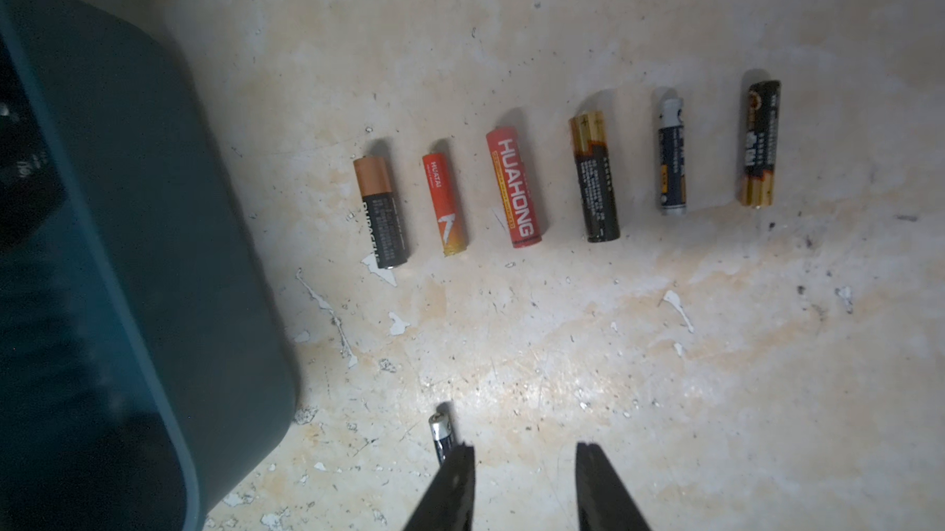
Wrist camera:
Operator: Align with the lone battery at column 443, row 435: left or right?
A) left
B) right
Robot: A
Operator: What advance is still needed to bring the fingertips level with the lone battery at column 443, row 435?
A) 4.4in
B) 7.8in
C) 2.5in
D) 13.8in
Robot: C
